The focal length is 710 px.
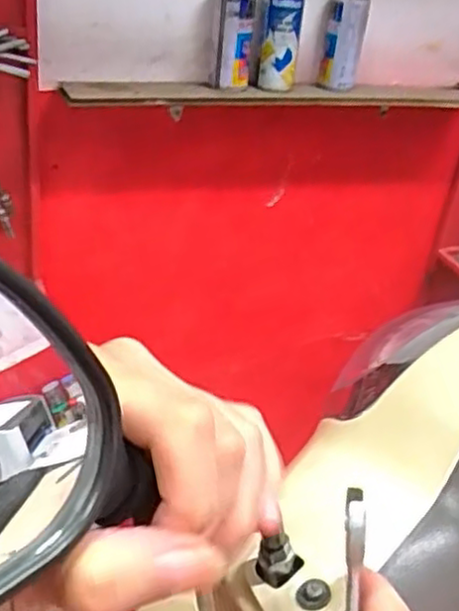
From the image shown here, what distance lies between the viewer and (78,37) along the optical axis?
3.764ft

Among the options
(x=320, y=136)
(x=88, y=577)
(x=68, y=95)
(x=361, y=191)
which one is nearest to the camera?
(x=88, y=577)

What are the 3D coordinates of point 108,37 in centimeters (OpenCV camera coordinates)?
(-19.9, -44.1, 113.8)

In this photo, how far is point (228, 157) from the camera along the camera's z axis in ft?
4.039

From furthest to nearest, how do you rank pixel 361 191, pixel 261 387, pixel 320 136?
1. pixel 261 387
2. pixel 361 191
3. pixel 320 136

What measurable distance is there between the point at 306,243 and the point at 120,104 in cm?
52.9

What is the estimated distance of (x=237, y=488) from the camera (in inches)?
8.79

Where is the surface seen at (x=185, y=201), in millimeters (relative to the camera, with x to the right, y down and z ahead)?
(-81, -192, 1299)

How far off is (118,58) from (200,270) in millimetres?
455

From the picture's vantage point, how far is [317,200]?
1.362 m

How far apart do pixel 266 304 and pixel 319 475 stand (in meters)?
1.136

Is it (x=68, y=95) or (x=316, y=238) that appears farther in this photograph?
(x=316, y=238)

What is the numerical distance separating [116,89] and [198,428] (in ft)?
3.038

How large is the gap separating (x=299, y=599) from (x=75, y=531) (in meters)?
0.147

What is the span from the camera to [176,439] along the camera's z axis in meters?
0.199

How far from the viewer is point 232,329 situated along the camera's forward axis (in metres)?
1.524

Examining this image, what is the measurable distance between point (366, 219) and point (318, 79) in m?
0.342

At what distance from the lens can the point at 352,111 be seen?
3.998 feet

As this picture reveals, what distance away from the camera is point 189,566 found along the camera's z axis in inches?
7.47

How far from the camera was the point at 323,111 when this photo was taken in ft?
3.915

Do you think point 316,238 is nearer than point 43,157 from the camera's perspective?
No

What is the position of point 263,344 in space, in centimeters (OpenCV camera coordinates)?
(7.3, 8.3, 155.8)

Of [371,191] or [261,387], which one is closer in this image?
[371,191]
